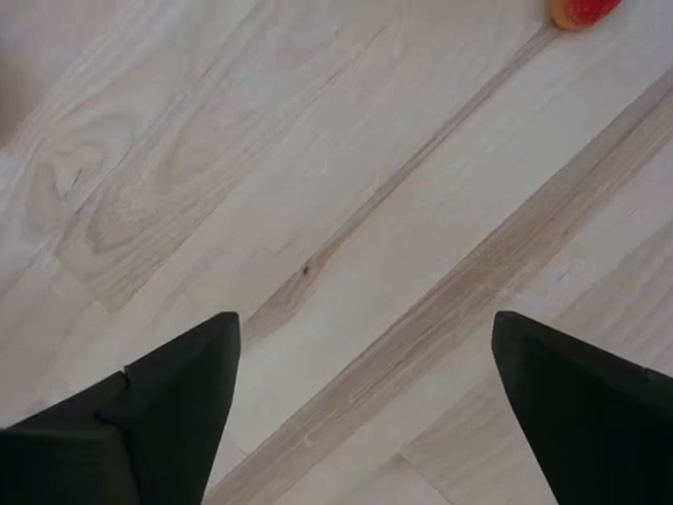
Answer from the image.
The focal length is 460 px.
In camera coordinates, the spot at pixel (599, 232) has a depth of 0.192 metres.
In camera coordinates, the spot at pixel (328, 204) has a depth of 0.201 metres.
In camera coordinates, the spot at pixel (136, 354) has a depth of 0.217 metres.
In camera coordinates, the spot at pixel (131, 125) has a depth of 0.205 metres.
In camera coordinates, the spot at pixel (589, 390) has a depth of 0.073 metres.
